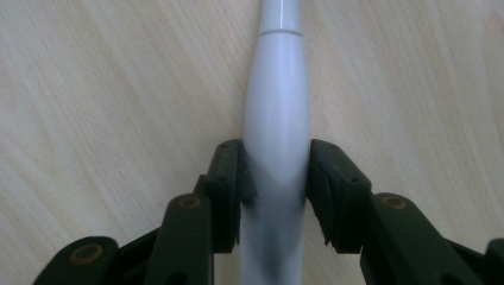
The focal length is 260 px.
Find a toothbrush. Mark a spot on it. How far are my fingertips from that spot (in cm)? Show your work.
Where the fingertips would meet: at (272, 157), depth ≈ 11.2 cm
Toothbrush: at (275, 133), depth ≈ 8.1 cm
Ahead = object depth - fingertip depth = 8.1 - 11.2 = -3.1 cm
Right of the fingertips ≈ -0.1 cm
Down from the fingertips ≈ -0.9 cm
Total distance = sqrt(ahead^2 + right^2 + down^2) = sqrt((-3.1)^2 + (-0.1)^2 + (-0.9)^2) = 3.2 cm
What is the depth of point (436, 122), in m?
0.115
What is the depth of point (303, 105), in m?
0.082
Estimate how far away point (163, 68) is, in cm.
10.7
